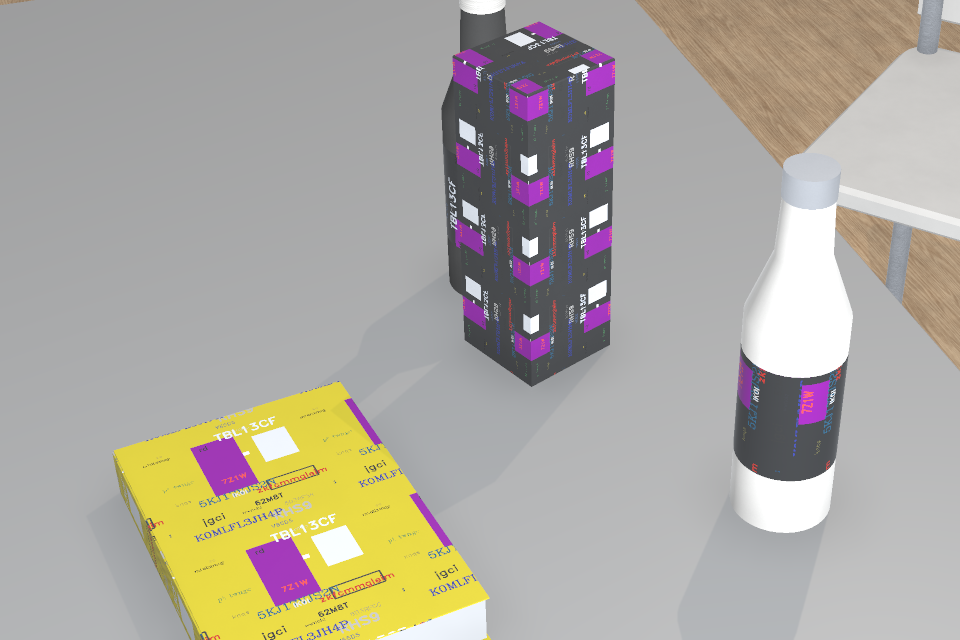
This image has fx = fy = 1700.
Q: Depth of the bottle seen at column 793, row 360 from the viewer? Use centimeters. Answer in JSON.
A: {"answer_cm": 92.5}
Q: From the camera, how far is point column 326, row 405? Use centimeters. Answer in JSON.
A: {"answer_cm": 105.5}
Q: How far away does point column 597, row 141 sit from the point where this was shot? Use centimeters. Answer in JSON.
A: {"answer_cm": 105.1}
Q: Find which of the box seen at column 535, row 198 and point column 240, row 299 lies farther from the camera. Answer in JSON.
A: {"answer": "point column 240, row 299"}
Q: Is point column 491, row 113 less than 60 cm from the camera? Answer in JSON.
A: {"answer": false}
Q: What's the as-the-crow-flies distance from point column 563, row 119 to the bottle seen at column 793, row 360? Use centimeters. Answer in JSON.
A: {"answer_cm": 21.1}
